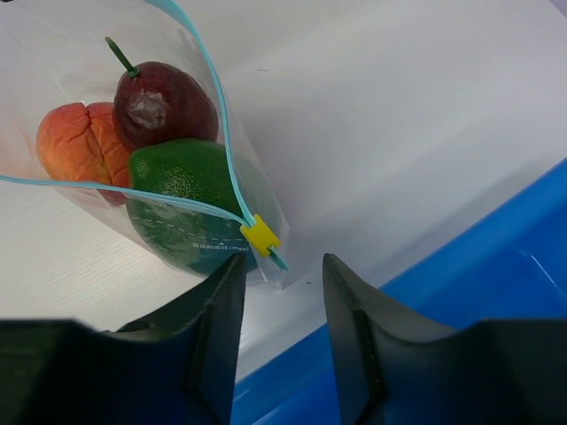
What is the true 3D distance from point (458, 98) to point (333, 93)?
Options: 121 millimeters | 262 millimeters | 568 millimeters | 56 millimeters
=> 121 millimeters
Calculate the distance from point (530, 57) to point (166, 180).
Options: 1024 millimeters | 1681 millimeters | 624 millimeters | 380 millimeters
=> 380 millimeters
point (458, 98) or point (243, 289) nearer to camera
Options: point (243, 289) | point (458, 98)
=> point (243, 289)
